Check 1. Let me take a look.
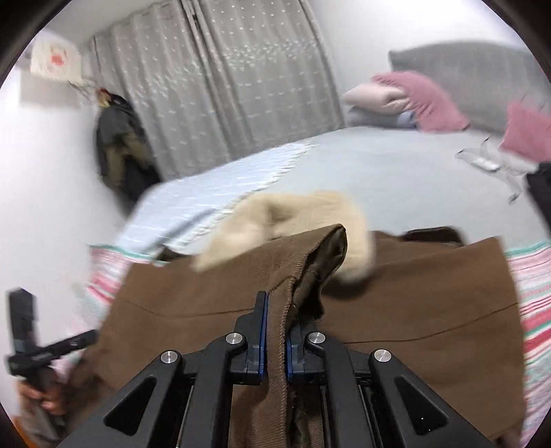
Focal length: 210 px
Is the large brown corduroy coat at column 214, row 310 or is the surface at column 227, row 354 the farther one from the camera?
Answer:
large brown corduroy coat at column 214, row 310
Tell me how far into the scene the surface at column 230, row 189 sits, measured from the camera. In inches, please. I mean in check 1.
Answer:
28.6
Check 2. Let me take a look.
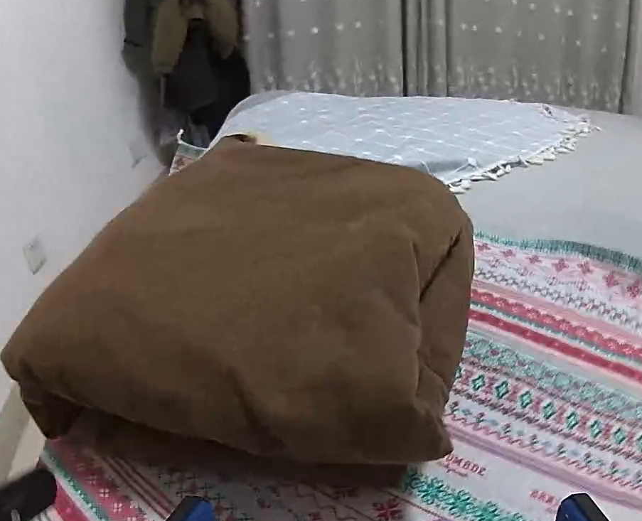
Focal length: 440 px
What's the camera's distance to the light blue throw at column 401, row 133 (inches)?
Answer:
33.4
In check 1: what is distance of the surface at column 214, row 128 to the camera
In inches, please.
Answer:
74.0
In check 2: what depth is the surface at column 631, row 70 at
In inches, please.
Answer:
78.7
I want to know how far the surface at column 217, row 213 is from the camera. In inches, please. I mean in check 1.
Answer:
22.6
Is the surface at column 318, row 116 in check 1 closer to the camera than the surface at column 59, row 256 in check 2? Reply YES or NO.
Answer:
NO.
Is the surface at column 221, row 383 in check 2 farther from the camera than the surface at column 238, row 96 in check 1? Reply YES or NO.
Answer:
NO.
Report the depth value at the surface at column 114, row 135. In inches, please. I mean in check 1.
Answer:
50.4
